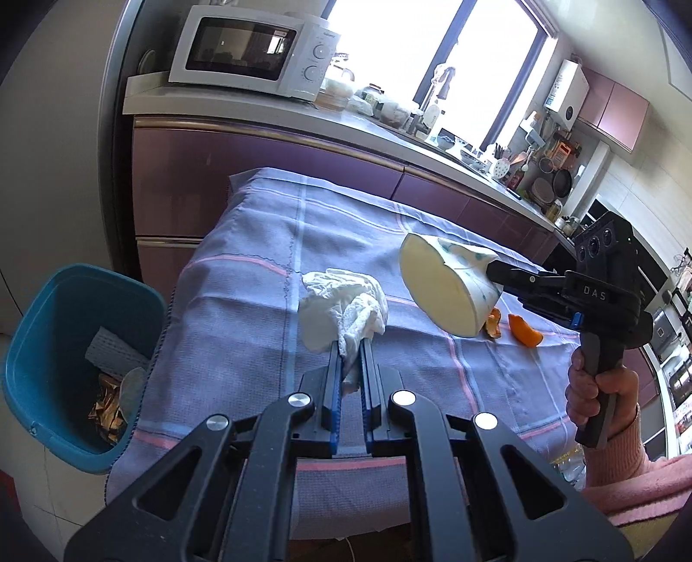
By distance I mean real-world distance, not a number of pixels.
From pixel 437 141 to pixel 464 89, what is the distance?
0.477 m

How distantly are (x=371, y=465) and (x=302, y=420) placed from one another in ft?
0.355

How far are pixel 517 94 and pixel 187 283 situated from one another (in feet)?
7.232

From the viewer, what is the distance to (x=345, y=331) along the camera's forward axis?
119 millimetres

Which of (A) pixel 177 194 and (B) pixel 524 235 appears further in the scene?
(B) pixel 524 235

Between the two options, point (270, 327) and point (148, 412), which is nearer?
point (148, 412)

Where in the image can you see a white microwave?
(251,47)

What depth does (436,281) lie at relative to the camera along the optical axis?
0.194 m

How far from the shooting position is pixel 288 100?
0.633 metres

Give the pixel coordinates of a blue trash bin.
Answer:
[65,363]

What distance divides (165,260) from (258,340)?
63.2 centimetres

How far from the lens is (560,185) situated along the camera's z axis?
62.45 inches

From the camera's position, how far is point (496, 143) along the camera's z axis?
4.783 feet

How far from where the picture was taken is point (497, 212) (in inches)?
40.16

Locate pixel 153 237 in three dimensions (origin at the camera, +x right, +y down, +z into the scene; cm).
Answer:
(-51.7, -11.4, 56.1)

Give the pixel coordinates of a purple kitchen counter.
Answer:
[302,173]

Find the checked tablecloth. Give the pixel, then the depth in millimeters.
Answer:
(242,303), 191 millimeters

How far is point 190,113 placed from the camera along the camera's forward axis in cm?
40.1

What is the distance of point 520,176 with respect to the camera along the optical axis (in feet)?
5.240

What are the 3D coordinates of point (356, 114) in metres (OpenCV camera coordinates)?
(0.030, -0.684, 0.951)

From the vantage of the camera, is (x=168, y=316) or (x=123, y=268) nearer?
(x=168, y=316)

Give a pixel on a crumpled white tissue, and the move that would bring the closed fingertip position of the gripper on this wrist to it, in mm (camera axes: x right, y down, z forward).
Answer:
(342, 311), offset (-3, -19, -2)
